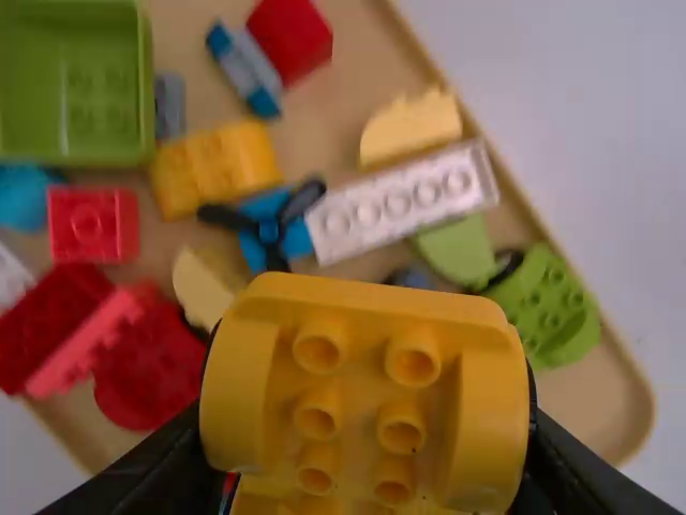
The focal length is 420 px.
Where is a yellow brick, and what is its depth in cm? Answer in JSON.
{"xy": [219, 167], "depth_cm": 19.5}
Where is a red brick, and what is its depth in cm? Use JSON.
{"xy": [90, 223], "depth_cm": 19.1}
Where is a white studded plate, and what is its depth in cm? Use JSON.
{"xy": [401, 201], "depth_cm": 20.6}
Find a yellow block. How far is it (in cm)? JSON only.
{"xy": [358, 377], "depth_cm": 7.2}
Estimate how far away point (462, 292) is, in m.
0.21
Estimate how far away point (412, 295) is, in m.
0.08
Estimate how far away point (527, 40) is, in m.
0.22
